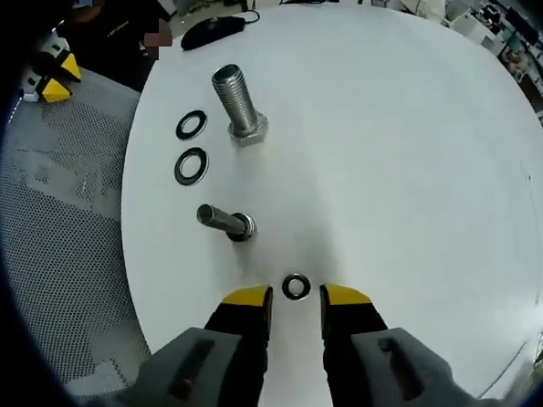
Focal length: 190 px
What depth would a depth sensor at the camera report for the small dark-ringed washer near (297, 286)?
121 millimetres
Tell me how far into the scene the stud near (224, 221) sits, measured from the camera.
87 millimetres
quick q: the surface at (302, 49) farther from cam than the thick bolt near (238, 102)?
yes
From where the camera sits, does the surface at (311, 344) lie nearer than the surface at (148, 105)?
yes
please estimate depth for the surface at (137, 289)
140 millimetres
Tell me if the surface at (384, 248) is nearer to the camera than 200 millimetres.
yes
